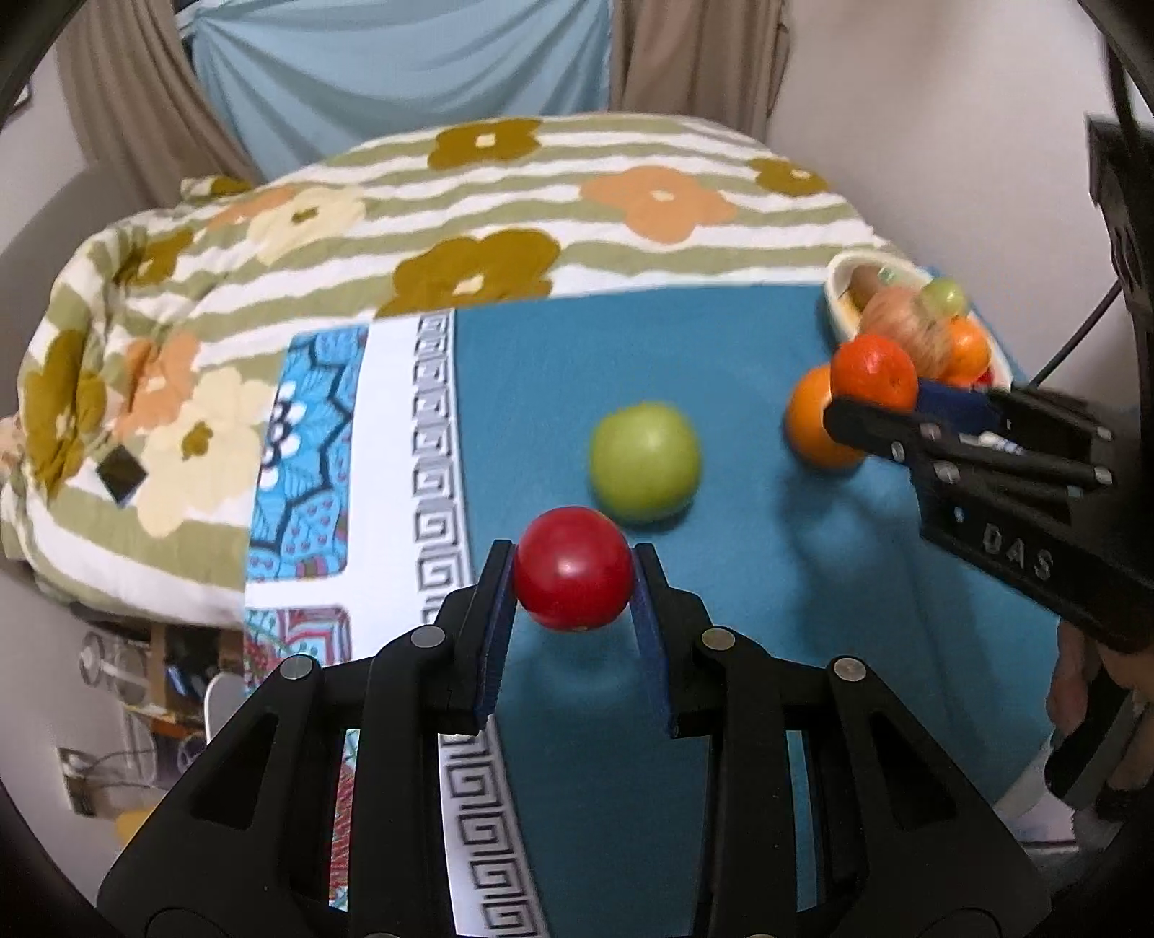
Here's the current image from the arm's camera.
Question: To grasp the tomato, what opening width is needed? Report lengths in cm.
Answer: 2.9 cm, roughly.

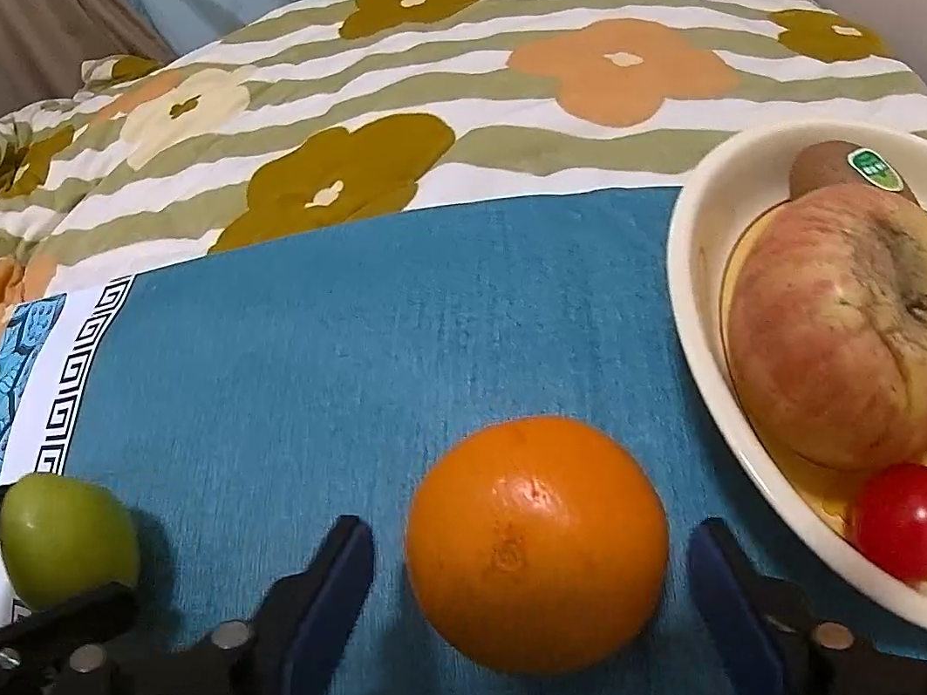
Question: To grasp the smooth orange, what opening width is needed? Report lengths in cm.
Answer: 5.5 cm, roughly.

